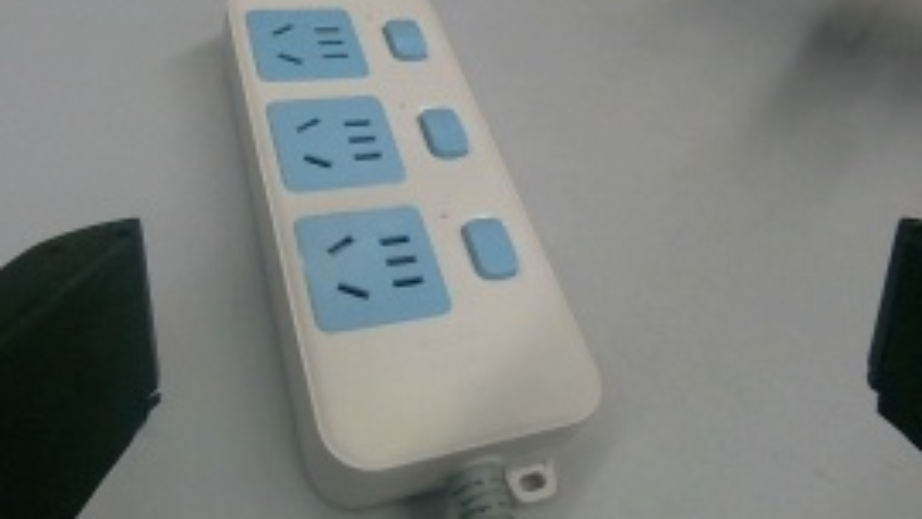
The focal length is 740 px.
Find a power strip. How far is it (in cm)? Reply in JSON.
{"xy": [442, 363], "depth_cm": 17.4}
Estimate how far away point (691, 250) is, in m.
0.255
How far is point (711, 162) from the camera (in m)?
0.287
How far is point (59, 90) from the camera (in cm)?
23.9
